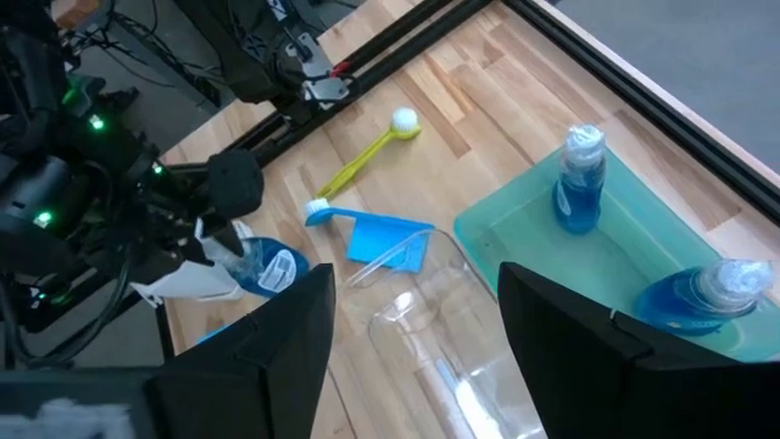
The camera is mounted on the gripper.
1. If the gripper needs to reach the bottle at pixel (578, 187), does it go right or left from the camera's viewpoint?
right
2. Suppose a robot drags the green tray at pixel (640, 245) a little to the left. Relative to the image, is that toward the centre or away from the centre?
toward the centre
3. Which thirds line would the bottle at pixel (578, 187) have to cross the centre of the frame to reach: left or right?
left
4. Which side edge of the frame is the green tray at pixel (640, 245) closest to: right or left?
right
